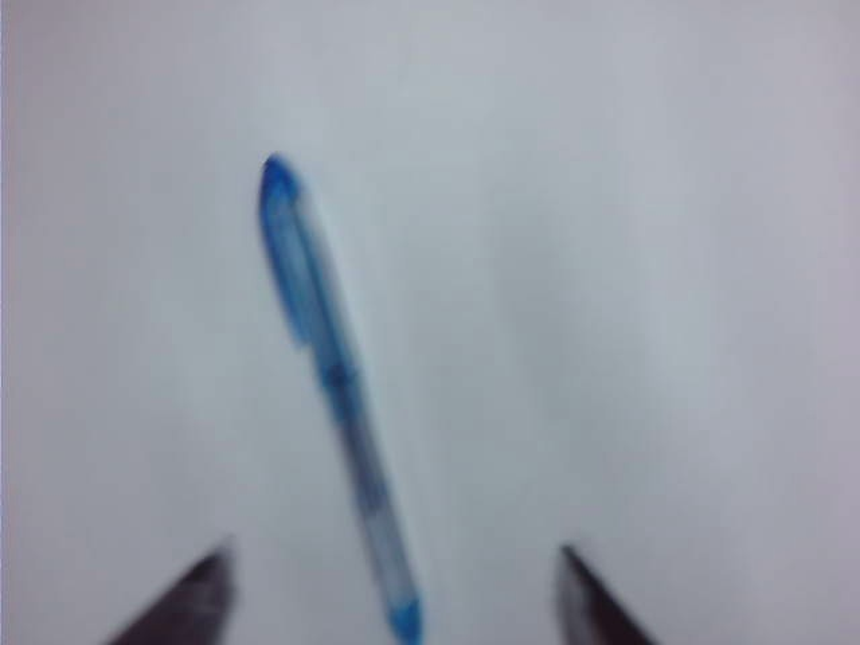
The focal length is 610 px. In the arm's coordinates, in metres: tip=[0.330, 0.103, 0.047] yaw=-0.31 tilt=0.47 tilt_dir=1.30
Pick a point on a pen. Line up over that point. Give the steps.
Pen: pixel (333, 382)
Where the gripper would land: (418, 415)
Error right in the picture: about -0.025 m
Error up in the picture: about 0.011 m
Picture right, in the arm's axes = (cos(yaw), sin(yaw)) = (cos(-0.31), sin(-0.31)) = (0.952, -0.305)
Picture up, in the arm's axes = (-sin(yaw), cos(yaw)) = (0.305, 0.952)
Move = error right * picture right + error up * picture up = -0.025 * (0.952, -0.305) + 0.011 * (0.305, 0.952) = (-0.020, 0.018) m
New position = tip + move = (0.330, 0.103) + (-0.020, 0.018) = (0.310, 0.121) m
Length of the move = sqrt((-0.020)^2 + 0.018^2) = 0.027 m
Lined up before moving (within 0.02 m)? 0.027 >= 0.02, so no
